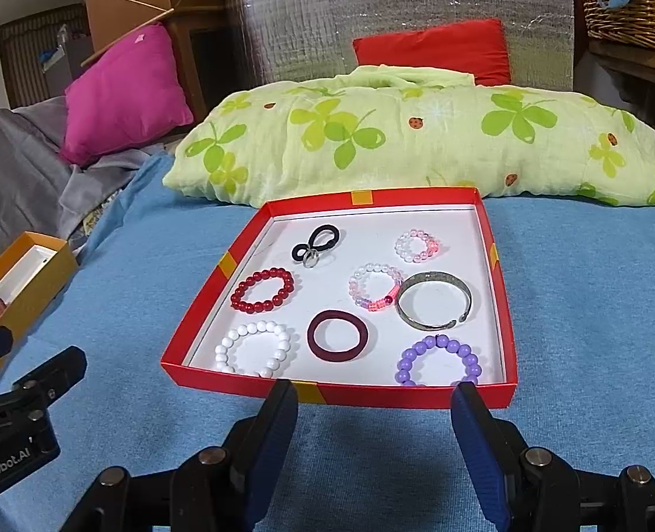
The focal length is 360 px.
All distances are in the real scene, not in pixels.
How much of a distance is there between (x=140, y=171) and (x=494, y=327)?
739 mm

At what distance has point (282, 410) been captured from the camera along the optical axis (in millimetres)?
103

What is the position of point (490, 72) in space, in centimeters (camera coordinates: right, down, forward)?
(39.6, -50.6, 74.6)

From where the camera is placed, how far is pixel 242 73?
3.374 feet

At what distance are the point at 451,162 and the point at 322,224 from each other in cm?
17.9

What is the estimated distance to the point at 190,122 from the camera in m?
0.80

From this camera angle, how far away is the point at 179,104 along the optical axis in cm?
77.7

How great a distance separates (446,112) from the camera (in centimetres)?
42.1

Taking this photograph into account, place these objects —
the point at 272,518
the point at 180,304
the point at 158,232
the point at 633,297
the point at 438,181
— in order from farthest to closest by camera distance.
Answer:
the point at 158,232
the point at 438,181
the point at 180,304
the point at 633,297
the point at 272,518

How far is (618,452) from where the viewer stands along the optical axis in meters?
0.15

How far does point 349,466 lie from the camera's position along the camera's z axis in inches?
7.69

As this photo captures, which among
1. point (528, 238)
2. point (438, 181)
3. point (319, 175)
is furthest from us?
point (319, 175)

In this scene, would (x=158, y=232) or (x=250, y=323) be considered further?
(x=158, y=232)

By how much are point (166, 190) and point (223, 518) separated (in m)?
0.67

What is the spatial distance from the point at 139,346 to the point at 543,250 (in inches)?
16.89

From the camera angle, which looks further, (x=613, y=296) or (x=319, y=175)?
(x=319, y=175)

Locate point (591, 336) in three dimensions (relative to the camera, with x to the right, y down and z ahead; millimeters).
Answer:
(210, 54, 226)

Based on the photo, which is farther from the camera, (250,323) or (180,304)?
(180,304)

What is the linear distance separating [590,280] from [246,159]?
465 millimetres

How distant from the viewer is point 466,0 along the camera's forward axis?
28.29 inches

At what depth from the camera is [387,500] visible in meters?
0.17

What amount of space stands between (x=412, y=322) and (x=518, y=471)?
208 millimetres

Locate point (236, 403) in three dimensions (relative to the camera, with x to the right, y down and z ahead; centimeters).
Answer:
(-7.1, 10.2, 25.2)
